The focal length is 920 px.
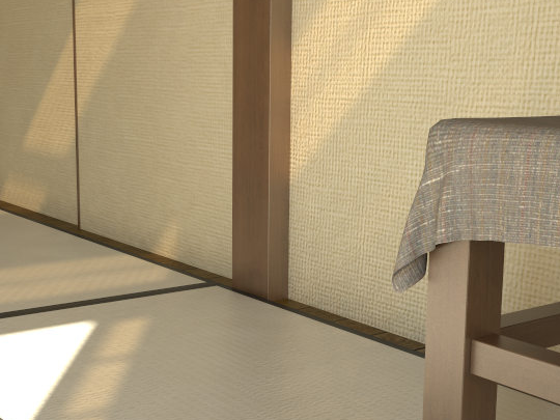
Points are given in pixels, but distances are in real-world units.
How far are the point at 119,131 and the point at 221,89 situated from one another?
0.73 meters

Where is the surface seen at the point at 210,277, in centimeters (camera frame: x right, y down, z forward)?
(-23, 22, 300)

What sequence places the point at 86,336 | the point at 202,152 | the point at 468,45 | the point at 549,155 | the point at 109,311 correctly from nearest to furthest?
1. the point at 549,155
2. the point at 468,45
3. the point at 86,336
4. the point at 109,311
5. the point at 202,152

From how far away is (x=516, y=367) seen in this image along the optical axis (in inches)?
49.0

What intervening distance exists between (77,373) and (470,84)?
3.59ft

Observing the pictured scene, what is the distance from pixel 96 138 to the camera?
3698 millimetres

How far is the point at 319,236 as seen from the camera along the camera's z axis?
2.59m

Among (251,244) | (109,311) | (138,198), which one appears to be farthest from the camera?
(138,198)

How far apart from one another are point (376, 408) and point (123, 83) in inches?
79.8

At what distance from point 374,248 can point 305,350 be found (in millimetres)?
369

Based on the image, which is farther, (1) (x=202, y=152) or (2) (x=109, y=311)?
(1) (x=202, y=152)

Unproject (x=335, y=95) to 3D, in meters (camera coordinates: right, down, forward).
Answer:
(0.15, -0.31, 2.49)

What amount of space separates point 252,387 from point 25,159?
9.14 feet

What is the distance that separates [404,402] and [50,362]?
2.65ft

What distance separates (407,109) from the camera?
2.28 m

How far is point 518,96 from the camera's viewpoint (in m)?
2.00

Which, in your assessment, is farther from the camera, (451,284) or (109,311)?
(109,311)

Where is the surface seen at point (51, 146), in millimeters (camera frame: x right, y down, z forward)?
(-1024, -283, 4136)

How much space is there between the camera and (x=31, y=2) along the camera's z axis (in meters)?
4.18

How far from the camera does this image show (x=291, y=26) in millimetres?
2619

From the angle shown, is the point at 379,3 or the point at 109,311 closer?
the point at 379,3

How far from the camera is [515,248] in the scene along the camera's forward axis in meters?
2.04

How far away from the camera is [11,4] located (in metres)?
4.37
